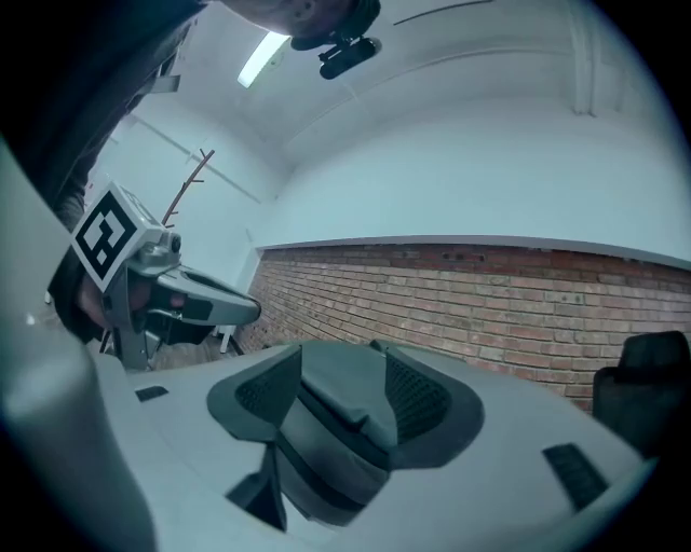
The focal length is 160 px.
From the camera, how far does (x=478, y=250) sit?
28.13 inches

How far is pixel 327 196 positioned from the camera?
149.8 cm

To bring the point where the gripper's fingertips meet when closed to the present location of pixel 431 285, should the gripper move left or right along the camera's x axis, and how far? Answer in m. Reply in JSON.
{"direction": "right", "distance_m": 0.477}

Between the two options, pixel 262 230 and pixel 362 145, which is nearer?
pixel 362 145

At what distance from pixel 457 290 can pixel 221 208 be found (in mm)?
2660

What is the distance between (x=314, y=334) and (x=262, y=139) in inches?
115.78

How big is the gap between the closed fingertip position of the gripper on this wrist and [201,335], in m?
0.14

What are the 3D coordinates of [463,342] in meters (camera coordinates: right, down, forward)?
(0.553, 0.321, 0.619)

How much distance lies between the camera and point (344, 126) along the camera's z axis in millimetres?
1696

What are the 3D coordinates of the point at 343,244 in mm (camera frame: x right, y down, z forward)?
(8, -213, 1225)

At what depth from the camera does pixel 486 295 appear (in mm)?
628

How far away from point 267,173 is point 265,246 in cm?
128.9

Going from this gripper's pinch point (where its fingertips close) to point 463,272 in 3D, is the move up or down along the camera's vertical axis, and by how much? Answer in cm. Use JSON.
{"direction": "up", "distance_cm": 5.4}

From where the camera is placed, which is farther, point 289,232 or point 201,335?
point 289,232

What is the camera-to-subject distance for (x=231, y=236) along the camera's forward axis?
2.01m

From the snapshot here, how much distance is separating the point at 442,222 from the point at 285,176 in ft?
8.73

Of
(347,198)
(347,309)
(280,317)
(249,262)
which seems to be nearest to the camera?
(347,309)

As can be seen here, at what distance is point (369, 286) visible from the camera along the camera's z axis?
3.379ft

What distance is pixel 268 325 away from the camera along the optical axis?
151.7 centimetres

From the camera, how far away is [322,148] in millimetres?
2096

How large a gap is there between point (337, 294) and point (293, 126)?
2.54 metres

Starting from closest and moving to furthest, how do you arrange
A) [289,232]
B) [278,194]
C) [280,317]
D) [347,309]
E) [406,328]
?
1. [406,328]
2. [347,309]
3. [280,317]
4. [289,232]
5. [278,194]

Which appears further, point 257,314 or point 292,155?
point 292,155

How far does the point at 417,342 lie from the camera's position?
2.440 feet

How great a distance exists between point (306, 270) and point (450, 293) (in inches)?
45.66

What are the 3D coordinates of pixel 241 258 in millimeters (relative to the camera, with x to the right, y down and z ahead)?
(-1460, -204, 2148)

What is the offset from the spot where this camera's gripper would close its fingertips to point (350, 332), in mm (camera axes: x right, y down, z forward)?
(54, 321, 876)
